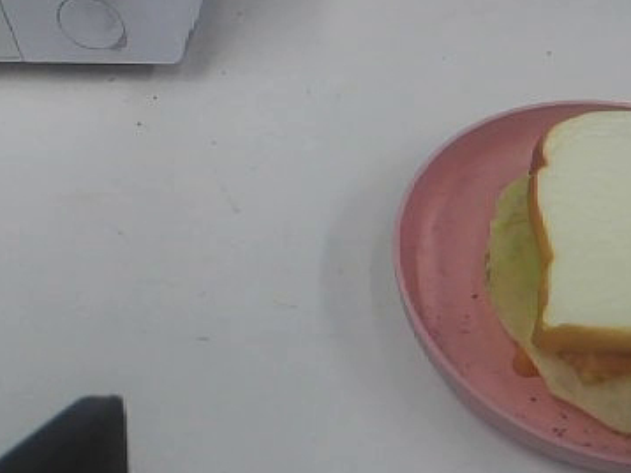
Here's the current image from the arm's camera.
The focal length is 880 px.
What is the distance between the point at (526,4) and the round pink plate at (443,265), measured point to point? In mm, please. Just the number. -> 239
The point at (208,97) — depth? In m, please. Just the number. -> 0.532
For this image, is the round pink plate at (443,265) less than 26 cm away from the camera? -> no
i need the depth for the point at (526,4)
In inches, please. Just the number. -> 22.8
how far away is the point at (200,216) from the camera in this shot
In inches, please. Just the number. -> 18.6
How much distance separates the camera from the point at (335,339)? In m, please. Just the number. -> 0.416
